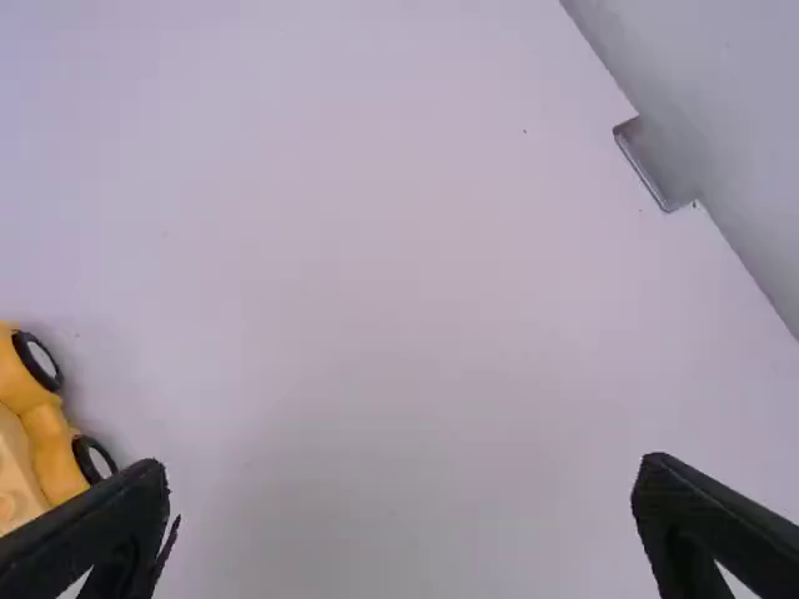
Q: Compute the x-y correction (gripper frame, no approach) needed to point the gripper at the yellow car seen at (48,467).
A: left by 4.8 inches, down by 2.0 inches
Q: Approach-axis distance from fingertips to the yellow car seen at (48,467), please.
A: 2.1 inches
